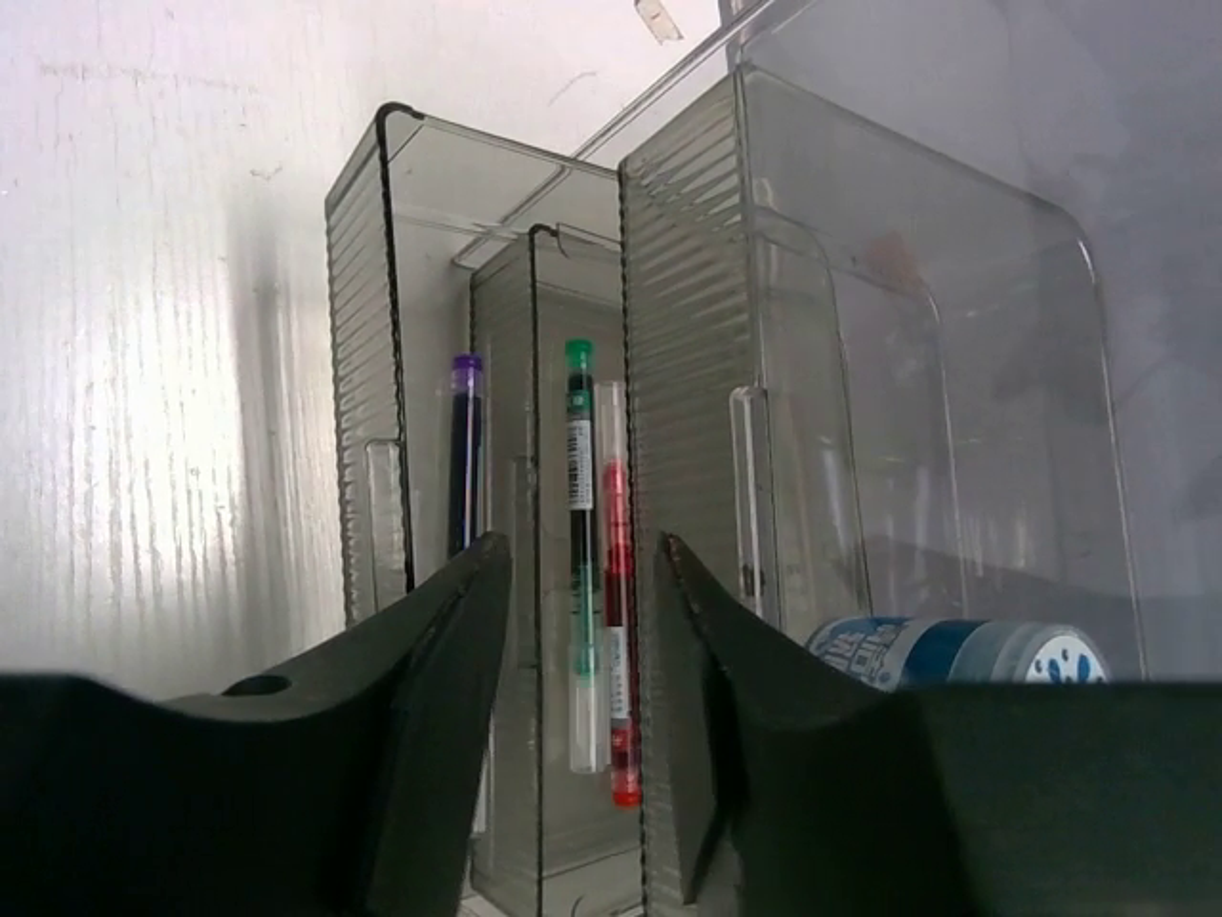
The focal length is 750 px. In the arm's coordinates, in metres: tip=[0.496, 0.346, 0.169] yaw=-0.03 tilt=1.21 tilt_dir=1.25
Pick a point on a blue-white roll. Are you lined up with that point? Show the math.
Blue-white roll: pixel (946, 652)
Spot straight below the gripper: (341, 587)
Error right in the picture ≈ 0.113 m
Error up in the picture ≈ -0.020 m
Picture right, in the arm's axes = (cos(yaw), sin(yaw)) = (cos(-0.03), sin(-0.03)) = (1.000, -0.030)
Picture up, in the arm's axes = (-sin(yaw), cos(yaw)) = (0.030, 1.000)
Move = error right · picture right + error up · picture up = 0.113 · (1.000, -0.030) + (-0.020) · (0.030, 1.000) = (0.112, -0.023) m
Target = tip + move = (0.496, 0.346) + (0.112, -0.023) = (0.608, 0.323) m
Length of the move = √(0.112² + (-0.023)²) = 0.114 m
Lined up (within 0.02 m)? 0.114 ≥ 0.02, so no
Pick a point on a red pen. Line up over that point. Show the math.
Red pen: pixel (615, 575)
Spot straight below the gripper: (341, 587)
Error right in the picture ≈ 0.062 m
Error up in the picture ≈ 0.003 m
Picture right, in the arm's axes = (cos(yaw), sin(yaw)) = (cos(-0.03), sin(-0.03)) = (1.000, -0.030)
Picture up, in the arm's axes = (-sin(yaw), cos(yaw)) = (0.030, 1.000)
Move = error right · picture right + error up · picture up = 0.062 · (1.000, -0.030) + 0.003 · (0.030, 1.000) = (0.062, 0.001) m
Target = tip + move = (0.496, 0.346) + (0.062, 0.001) = (0.558, 0.347) m
Length of the move = √(0.062² + 0.001²) = 0.062 m
Lined up to begin with (within 0.02 m)? 0.062 ≥ 0.02, so no
